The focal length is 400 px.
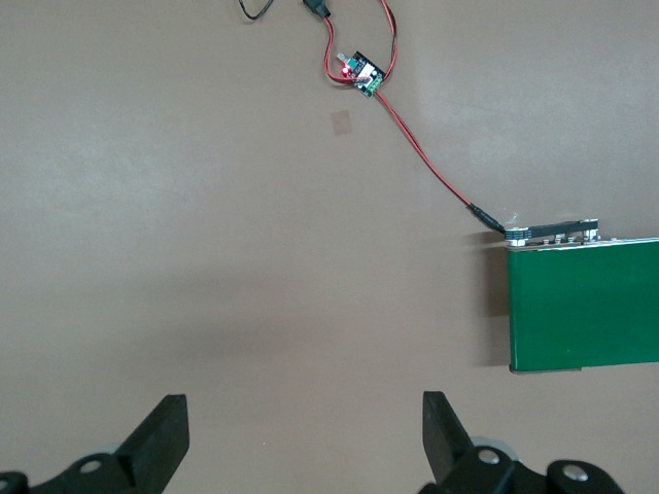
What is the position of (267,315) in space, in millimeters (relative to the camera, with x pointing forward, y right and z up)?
(559, -92, -90)

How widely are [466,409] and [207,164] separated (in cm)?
49.7

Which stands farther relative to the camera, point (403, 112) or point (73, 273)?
point (73, 273)

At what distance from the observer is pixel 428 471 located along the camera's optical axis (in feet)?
1.90

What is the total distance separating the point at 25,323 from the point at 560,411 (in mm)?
781

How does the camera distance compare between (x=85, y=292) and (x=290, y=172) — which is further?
(x=85, y=292)

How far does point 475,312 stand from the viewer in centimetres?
54.6

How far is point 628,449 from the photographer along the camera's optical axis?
563mm

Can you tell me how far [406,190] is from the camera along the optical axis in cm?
52.8

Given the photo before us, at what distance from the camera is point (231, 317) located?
56.2 centimetres

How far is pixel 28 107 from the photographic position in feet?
1.76

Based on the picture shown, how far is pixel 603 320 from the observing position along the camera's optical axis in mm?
469

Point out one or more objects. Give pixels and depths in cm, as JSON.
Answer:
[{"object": "small circuit board", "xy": [361, 73], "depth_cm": 50.2}]

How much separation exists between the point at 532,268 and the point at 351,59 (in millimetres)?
339

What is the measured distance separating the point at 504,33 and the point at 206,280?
506mm

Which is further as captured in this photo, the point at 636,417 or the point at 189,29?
the point at 636,417

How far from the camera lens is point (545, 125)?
0.51m

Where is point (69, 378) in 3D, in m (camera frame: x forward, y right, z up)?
(0.585, -0.390, -0.188)
